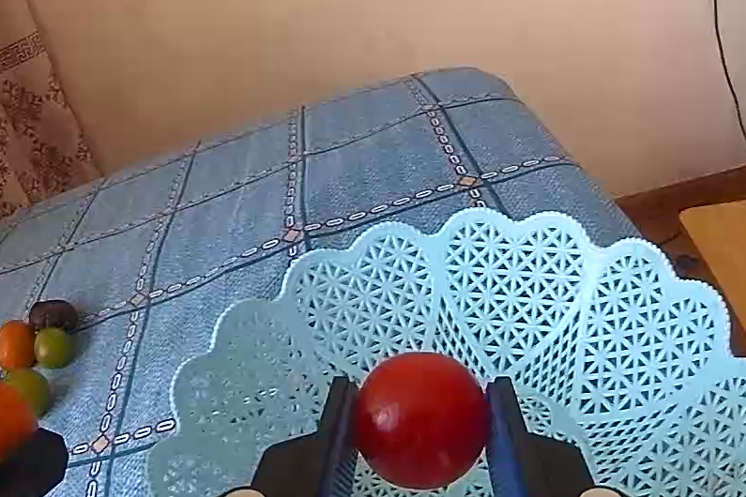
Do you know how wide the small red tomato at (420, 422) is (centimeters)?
2.7 cm
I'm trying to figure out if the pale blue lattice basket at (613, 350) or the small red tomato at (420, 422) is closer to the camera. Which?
the small red tomato
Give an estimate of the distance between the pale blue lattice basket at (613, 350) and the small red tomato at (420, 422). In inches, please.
6.0 in
